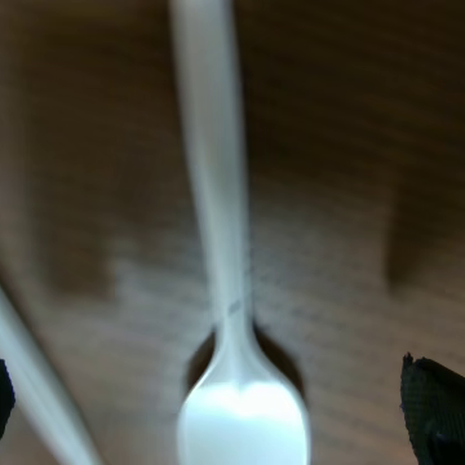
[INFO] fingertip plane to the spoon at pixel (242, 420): 1.5 centimeters
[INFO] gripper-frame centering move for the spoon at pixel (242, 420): 1.3 centimeters to the right and 3.0 centimeters down
